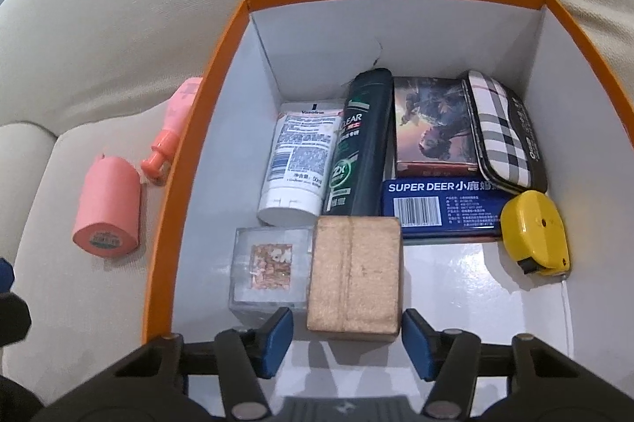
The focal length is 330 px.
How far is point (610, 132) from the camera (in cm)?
12.8
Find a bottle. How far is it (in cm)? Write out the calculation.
Position in the image: (358, 159)
Opposite edges: (338, 139), (386, 146)
Size in the image = √((386 - 338)² + (146 - 139)²) = 49 px
Actual size ≈ 3.2 cm
Distance = focal length · actual size / size in the image = 330 · 3.2 / 49 = 21.6 cm
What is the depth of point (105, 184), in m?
0.199
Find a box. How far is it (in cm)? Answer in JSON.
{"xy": [432, 122], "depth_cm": 21.2}
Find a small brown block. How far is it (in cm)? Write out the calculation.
Position in the image: (356, 265)
Opposite edges: (311, 275), (400, 279)
Size in the image = √((400 - 311)² + (279 - 275)²) = 89 px
Actual size ≈ 3.9 cm
Distance = focal length · actual size / size in the image = 330 · 3.9 / 89 = 14.5 cm
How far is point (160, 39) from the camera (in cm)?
24.1
